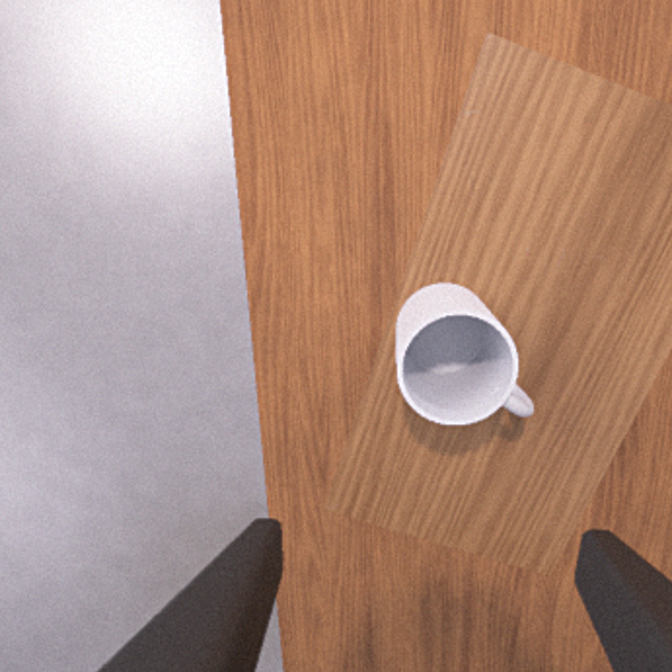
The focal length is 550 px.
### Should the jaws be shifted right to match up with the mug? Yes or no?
yes

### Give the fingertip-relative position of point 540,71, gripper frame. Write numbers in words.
right: four inches; up: six inches; forward: thirteen inches

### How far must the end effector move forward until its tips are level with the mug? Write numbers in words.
thirteen inches

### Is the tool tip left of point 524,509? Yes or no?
yes

